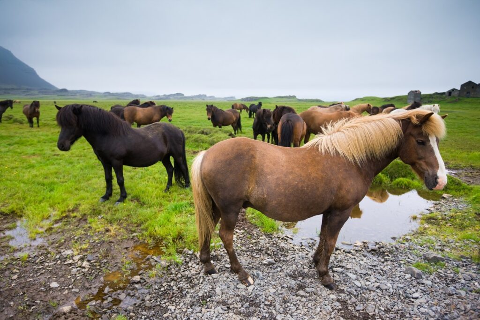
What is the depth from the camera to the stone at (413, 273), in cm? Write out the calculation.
Edge pixels: (405, 268), (422, 276)
True size across the line of sight ≈ 27.5 cm
Apparent size = √((422 - 405)² + (276 - 268)²) = 19 px
Focal length ≈ 240 px
Distance = focal length · true size / apparent size = 240 · 27.5 / 19 = 347.4 cm
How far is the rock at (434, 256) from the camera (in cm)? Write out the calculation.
Edge pixels: (423, 255), (444, 260)
True size across the line of sight ≈ 35.1 cm
Apparent size = √((444 - 423)² + (260 - 255)²) = 22 px
Distance = focal length · true size / apparent size = 240 · 35.1 / 22 = 382.9 cm
